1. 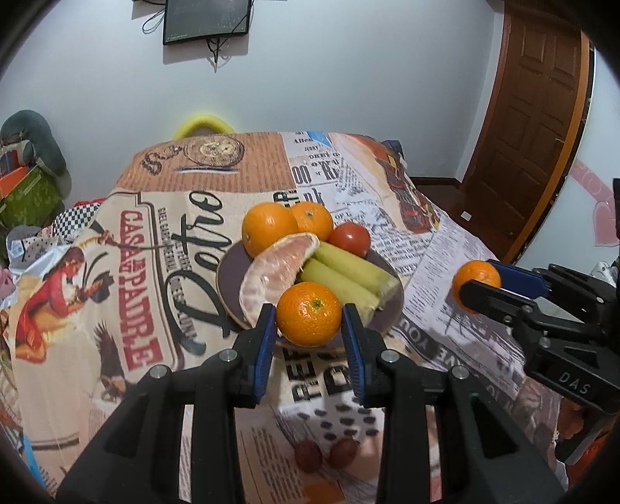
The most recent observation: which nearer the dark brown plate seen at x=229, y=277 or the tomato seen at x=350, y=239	the dark brown plate
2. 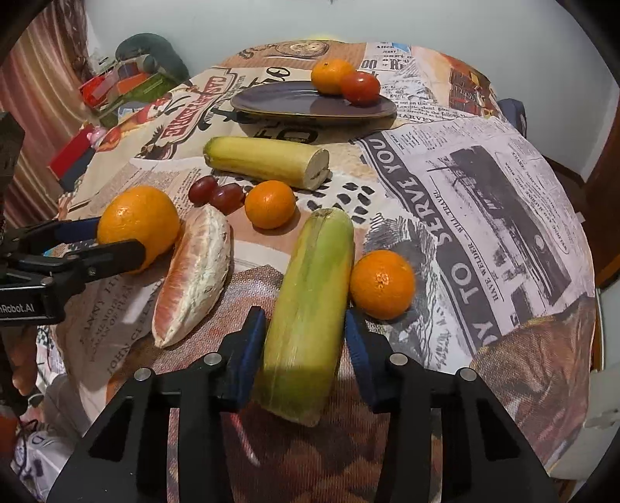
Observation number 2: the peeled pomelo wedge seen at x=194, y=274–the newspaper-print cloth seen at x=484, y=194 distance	231 millimetres
